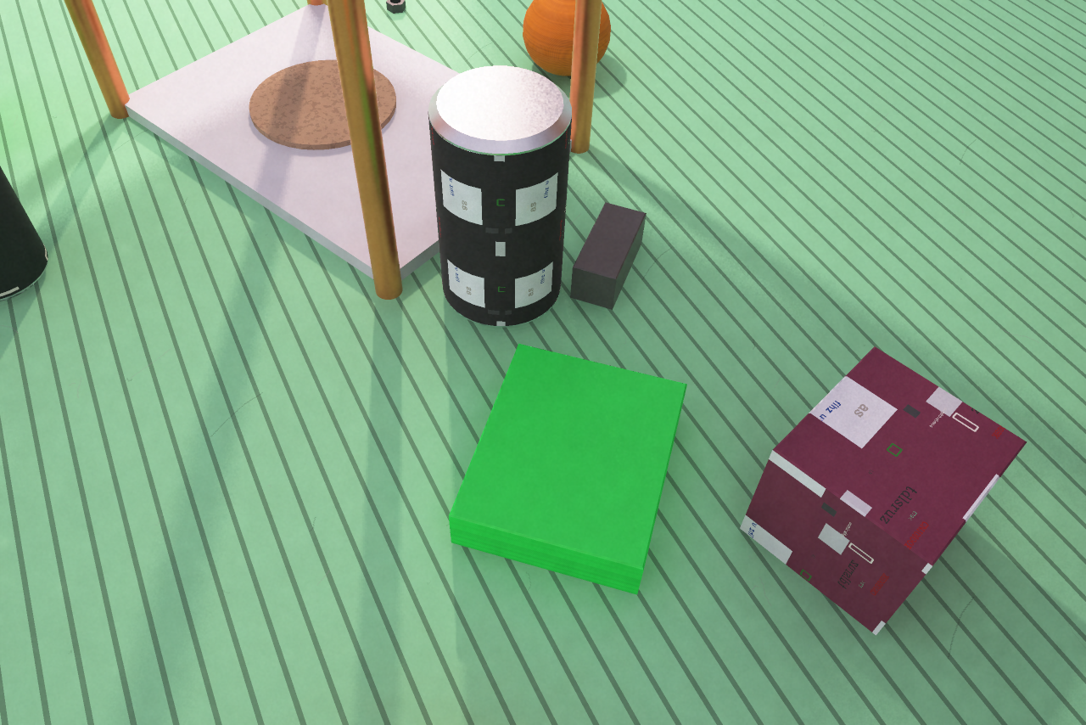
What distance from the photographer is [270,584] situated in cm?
38.1

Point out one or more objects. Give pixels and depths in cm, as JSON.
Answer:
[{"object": "nut", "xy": [395, 6], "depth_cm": 67.4}, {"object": "block", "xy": [607, 255], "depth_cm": 48.0}]

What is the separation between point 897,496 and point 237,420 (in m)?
0.30

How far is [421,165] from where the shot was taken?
1.799 ft

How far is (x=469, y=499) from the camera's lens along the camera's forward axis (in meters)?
0.38

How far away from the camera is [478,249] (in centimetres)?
43.1

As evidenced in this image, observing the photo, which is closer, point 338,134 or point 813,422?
point 813,422

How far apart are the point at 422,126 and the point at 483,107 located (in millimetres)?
186

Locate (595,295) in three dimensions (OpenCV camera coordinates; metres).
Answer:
(0.029, -0.037, 0.484)

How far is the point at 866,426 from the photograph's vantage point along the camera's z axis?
0.36 m

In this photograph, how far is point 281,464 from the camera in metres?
0.42

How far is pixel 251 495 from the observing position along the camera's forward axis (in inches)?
16.07

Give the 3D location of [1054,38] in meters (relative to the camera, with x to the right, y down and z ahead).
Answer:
(0.397, -0.251, 0.684)

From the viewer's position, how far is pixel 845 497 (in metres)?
0.34

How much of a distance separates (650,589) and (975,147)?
1.322 feet

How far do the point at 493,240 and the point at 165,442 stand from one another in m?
0.18

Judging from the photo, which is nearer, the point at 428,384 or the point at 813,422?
the point at 813,422

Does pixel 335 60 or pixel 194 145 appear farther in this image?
pixel 335 60
